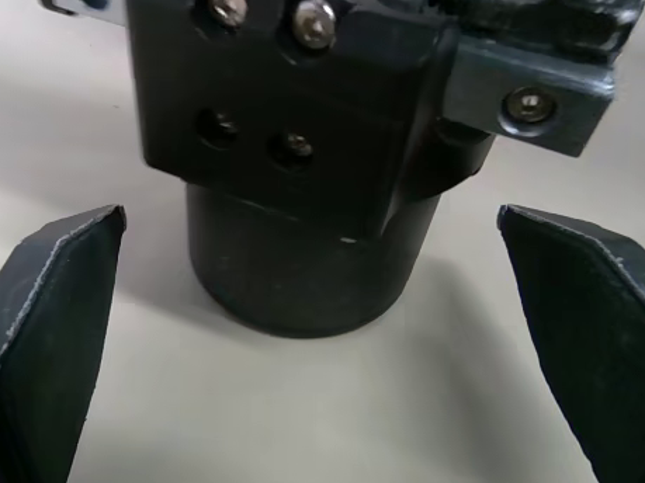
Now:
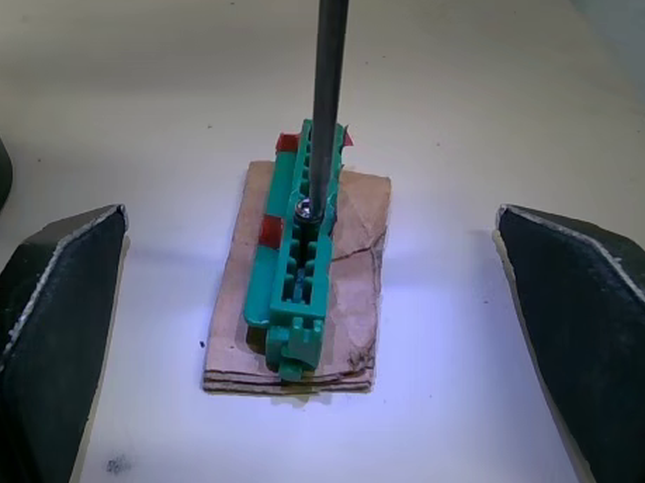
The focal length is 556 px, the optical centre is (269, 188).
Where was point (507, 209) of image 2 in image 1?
on the gripper
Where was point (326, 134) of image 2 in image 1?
moved
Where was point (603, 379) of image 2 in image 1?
on the gripper
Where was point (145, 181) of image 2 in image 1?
hidden
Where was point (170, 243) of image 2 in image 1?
hidden
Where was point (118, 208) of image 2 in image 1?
on the gripper
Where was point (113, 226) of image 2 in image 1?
on the gripper
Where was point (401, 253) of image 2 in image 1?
out of view
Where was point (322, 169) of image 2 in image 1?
moved
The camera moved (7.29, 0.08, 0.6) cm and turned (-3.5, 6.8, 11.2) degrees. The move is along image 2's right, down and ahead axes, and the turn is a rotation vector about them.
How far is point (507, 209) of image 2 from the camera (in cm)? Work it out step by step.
In image 1: it moves with the camera, so can't triangulate
Estimated depth ≈ 9.9 cm
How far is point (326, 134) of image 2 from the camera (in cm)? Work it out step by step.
In image 1: it moved, so can't triangulate
Estimated depth ≈ 8.0 cm
